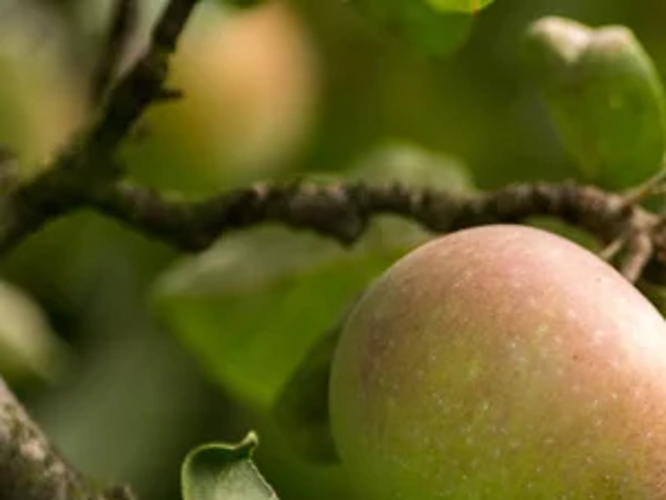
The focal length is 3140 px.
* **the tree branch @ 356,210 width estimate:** 1.0 cm.
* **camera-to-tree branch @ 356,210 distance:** 55.8 cm.
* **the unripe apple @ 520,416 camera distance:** 48.3 cm.
